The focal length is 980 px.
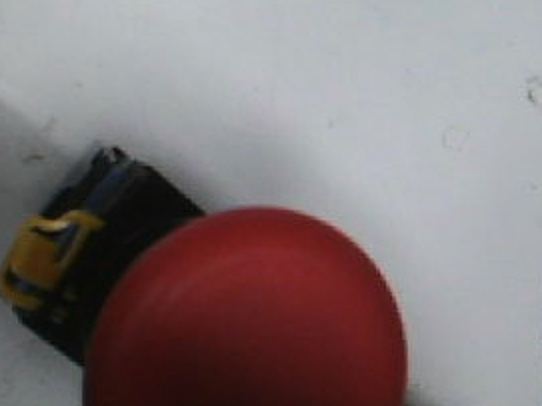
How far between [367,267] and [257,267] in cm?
1.5

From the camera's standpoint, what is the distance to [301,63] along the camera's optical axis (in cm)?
19.1

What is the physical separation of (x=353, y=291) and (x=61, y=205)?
66 millimetres

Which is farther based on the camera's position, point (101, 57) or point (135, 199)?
point (101, 57)

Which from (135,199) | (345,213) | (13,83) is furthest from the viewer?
(345,213)

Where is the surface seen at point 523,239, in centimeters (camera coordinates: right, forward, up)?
(5.4, 21.5, -0.8)

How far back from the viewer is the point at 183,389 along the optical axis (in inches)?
4.34

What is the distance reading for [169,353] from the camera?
0.359 ft

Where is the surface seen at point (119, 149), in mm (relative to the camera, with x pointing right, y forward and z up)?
(-28, 178, 10)

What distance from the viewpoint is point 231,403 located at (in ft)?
0.369

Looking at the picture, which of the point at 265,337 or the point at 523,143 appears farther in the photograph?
the point at 523,143

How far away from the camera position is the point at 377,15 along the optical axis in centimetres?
19.6

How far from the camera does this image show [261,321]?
0.370 feet

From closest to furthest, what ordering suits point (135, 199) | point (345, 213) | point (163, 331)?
point (163, 331)
point (135, 199)
point (345, 213)

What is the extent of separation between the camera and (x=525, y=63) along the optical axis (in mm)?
210

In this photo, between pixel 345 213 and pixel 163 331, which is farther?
pixel 345 213

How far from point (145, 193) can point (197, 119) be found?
0.039m

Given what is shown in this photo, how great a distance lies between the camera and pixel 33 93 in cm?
17.3

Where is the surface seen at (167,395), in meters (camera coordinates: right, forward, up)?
(-0.011, 0.110, -0.021)

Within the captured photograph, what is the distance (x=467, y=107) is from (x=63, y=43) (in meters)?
0.086

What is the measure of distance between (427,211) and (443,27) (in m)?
0.038

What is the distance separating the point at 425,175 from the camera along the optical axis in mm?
204
